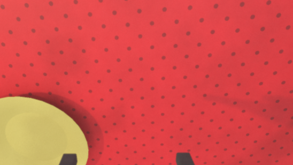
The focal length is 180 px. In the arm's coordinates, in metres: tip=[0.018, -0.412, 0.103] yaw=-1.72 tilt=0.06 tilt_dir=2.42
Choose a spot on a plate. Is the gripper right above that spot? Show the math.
Plate: pixel (27, 138)
Going straight down, the gripper lands at: (129, 73)
Offset right in the image ~ -0.162 m
Offset up in the image ~ -0.112 m
Image right, in the arm's axes = (cos(yaw), sin(yaw)) = (cos(-1.72), sin(-1.72)) = (-0.149, -0.989)
Image up, in the arm's axes = (-sin(yaw), cos(yaw)) = (0.989, -0.149)
Move = offset right * image right + offset up * image up = -0.162 * (-0.149, -0.989) + (-0.112) * (0.989, -0.149) = (-0.087, 0.177) m
New position = tip + move = (0.018, -0.412) + (-0.087, 0.177) = (-0.069, -0.235) m
Length of the move = sqrt((-0.087)**2 + 0.177**2) = 0.197 m
Lined up (within 0.02 m)? 0.197 >= 0.02, so no
